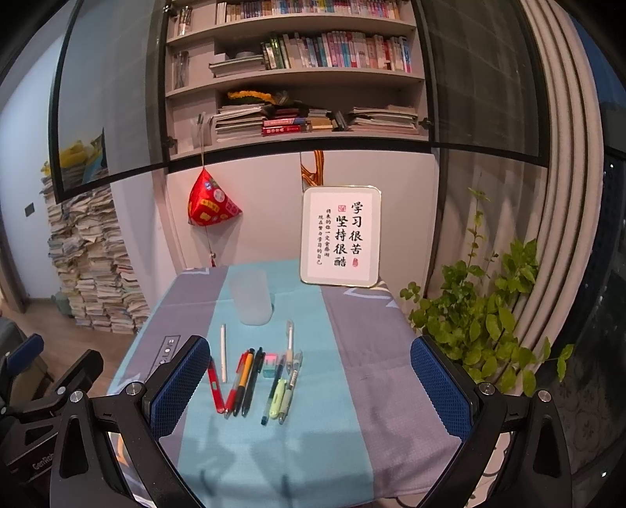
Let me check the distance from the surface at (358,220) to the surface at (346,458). approximately 48.0 centimeters
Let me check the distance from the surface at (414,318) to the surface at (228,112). approximately 98.2 centimeters
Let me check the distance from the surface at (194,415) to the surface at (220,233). approximately 70.8 centimeters
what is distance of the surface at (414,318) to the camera approximately 73.2 centimeters
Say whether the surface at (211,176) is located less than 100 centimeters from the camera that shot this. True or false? true
